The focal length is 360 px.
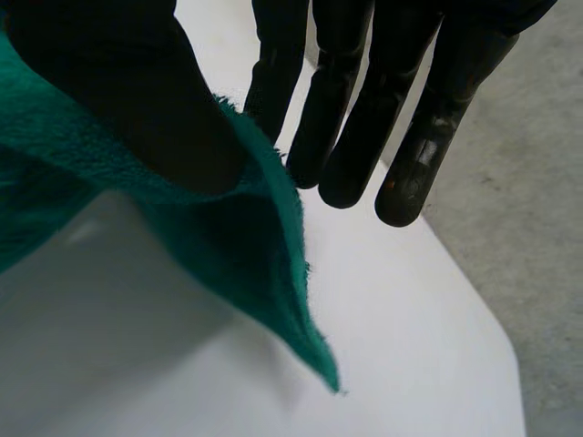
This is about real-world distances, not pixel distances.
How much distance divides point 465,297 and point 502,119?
25.1cm

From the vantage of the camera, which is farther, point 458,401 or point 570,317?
point 570,317

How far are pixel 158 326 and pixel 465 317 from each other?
418 millimetres

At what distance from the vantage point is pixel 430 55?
51.1cm

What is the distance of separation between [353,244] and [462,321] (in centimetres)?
20.7

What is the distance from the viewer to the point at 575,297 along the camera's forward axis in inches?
19.60

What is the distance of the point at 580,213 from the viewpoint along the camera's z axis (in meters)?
0.472

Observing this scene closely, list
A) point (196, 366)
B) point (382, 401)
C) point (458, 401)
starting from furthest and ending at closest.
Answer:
1. point (458, 401)
2. point (382, 401)
3. point (196, 366)

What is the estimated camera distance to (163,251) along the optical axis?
0.175 meters

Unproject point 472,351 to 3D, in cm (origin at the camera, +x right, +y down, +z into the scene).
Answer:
(21.1, 15.7, 40.9)

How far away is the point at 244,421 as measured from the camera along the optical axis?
16.7 cm

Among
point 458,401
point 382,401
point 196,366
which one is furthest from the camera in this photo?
point 458,401

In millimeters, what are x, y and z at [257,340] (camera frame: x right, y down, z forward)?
(-17, 67, 191)

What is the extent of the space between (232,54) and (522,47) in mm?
371

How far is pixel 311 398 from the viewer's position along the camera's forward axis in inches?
7.99

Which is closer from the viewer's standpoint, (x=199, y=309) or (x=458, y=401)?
(x=199, y=309)

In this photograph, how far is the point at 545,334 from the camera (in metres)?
0.528

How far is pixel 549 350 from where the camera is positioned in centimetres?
53.1

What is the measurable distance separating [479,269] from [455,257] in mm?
39

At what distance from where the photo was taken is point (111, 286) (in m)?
0.149

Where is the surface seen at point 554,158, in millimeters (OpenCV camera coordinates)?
(353, -75, 471)

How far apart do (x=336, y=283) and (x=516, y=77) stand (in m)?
0.399

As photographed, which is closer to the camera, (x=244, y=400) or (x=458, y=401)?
(x=244, y=400)
